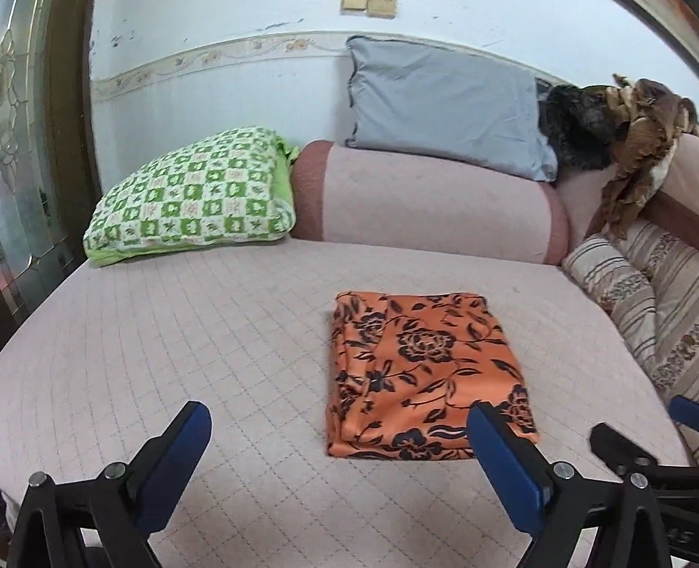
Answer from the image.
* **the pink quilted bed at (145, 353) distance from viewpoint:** 38.9 cm
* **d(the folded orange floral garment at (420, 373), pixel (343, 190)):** 53.3 cm
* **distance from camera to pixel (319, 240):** 79.2 cm
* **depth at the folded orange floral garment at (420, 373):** 34.9 cm
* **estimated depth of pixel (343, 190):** 75.3 cm
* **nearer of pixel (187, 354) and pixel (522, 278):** pixel (187, 354)
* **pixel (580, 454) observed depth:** 28.3 cm
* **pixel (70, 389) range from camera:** 29.9 cm
